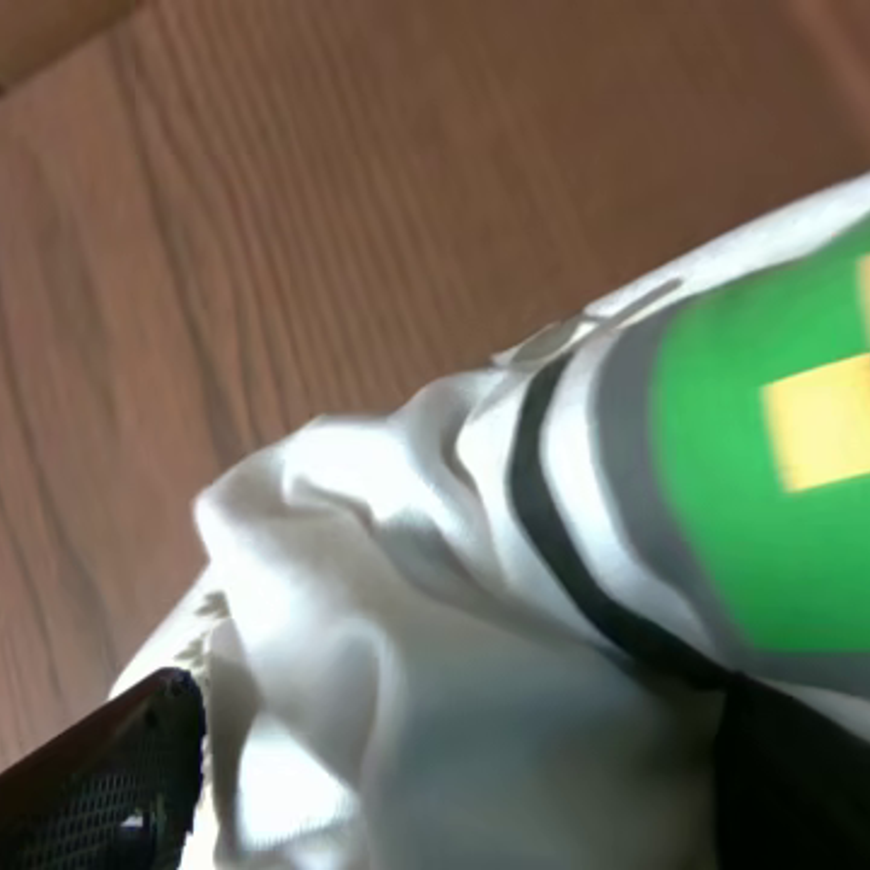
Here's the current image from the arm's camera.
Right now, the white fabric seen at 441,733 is 0.2 in from the gripper tips.
